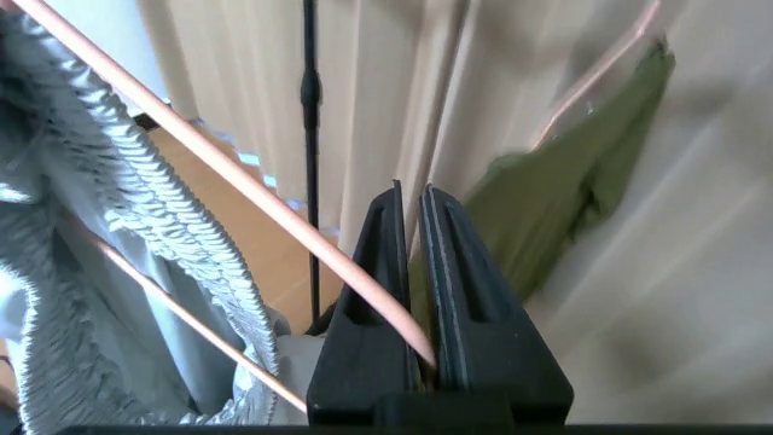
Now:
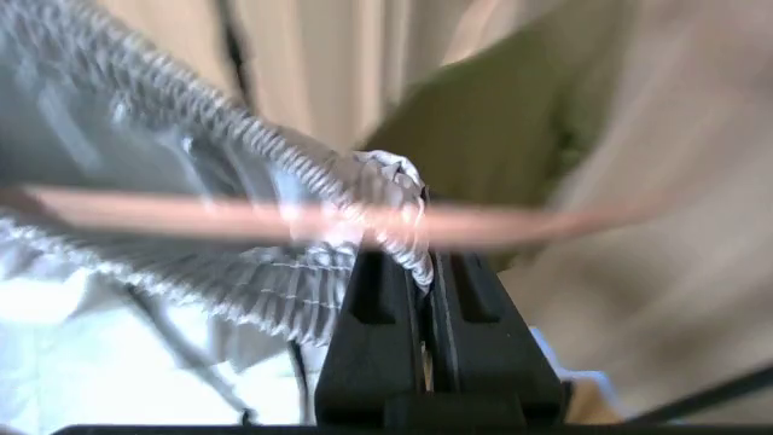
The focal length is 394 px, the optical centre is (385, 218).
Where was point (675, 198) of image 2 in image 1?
[692, 277]
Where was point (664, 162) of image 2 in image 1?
[685, 243]
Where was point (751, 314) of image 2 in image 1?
[760, 399]
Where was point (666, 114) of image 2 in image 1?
[689, 201]
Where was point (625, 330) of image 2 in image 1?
[632, 398]
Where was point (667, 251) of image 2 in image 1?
[680, 326]
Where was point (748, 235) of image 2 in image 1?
[759, 321]
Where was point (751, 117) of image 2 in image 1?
out of view
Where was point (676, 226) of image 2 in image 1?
[691, 303]
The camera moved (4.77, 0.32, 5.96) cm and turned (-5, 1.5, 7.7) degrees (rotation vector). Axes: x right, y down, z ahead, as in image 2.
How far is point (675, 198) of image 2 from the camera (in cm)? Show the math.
In image 1: (692, 277)
Lens distortion: small
Corrected for the turn = (692, 277) rotated by (5, -1.5, -7.7) degrees = (677, 202)
Shift in y = 202 - 198 = 4 px, too small to triangulate
Estimated depth ≈ 55.5 cm
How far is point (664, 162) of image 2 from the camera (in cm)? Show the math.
In image 1: (685, 243)
Lens distortion: small
Corrected for the turn = (685, 243) rotated by (5, -1.5, -7.7) degrees = (668, 169)
Shift in y = 169 - 162 = 7 px, too small to triangulate
Estimated depth ≈ 52.0 cm
